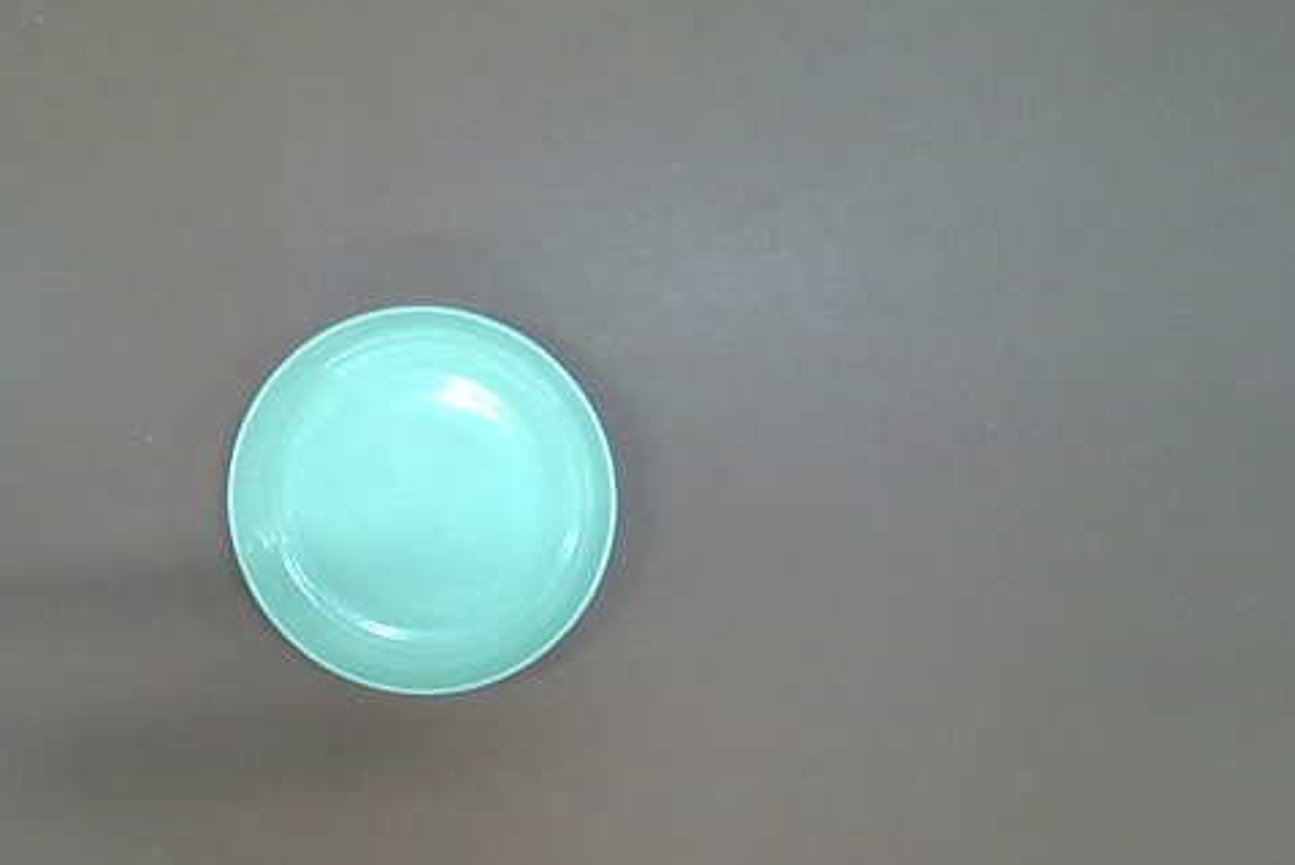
### I'd like to know the width of the mint green plate at [423, 494]. Use centimetres.
20 cm

### depth of the mint green plate at [423, 494]
Use centimetres.
55 cm

